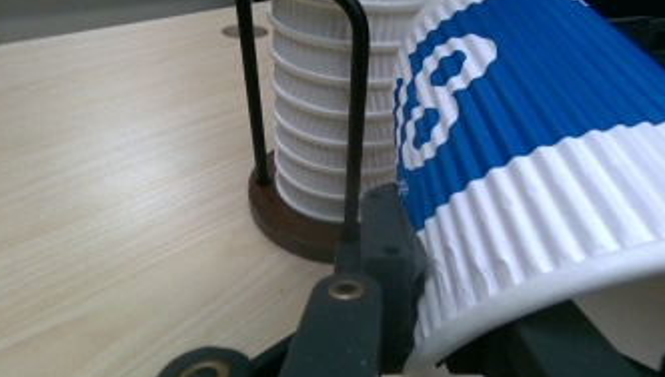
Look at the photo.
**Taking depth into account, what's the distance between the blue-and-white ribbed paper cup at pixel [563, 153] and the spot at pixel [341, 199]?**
5.8 inches.

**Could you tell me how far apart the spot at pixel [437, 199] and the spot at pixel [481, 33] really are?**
1.8 inches.

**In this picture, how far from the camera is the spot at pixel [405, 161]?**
4.1 inches.

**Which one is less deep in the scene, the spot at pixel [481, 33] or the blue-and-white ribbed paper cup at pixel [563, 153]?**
The blue-and-white ribbed paper cup at pixel [563, 153].

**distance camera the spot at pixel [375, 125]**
7.5 inches.

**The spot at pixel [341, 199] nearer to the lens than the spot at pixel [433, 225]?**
No.

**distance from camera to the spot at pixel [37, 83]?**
14.2 inches.

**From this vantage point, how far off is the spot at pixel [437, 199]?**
3.3 inches.

